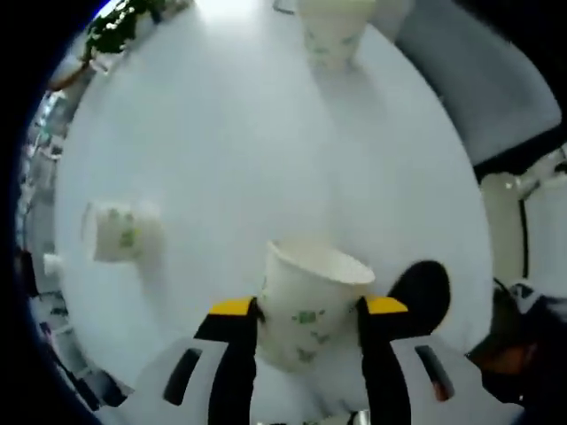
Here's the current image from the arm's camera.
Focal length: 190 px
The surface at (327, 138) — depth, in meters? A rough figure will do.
0.16

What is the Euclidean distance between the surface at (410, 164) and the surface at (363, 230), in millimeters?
82

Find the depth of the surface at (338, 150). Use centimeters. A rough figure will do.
16

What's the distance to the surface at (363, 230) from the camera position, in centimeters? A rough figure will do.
15

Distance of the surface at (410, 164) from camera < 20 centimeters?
yes

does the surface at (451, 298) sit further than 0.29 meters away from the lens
no

